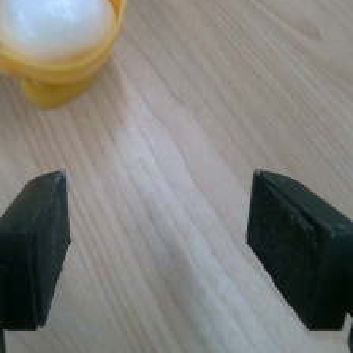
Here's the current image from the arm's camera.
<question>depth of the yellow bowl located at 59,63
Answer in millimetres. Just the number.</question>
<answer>134</answer>
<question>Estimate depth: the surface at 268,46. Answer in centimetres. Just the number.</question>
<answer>20.5</answer>
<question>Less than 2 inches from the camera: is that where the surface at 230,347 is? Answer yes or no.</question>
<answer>No</answer>
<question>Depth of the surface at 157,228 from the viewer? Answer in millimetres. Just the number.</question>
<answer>163</answer>
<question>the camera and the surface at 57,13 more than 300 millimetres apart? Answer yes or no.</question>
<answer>No</answer>
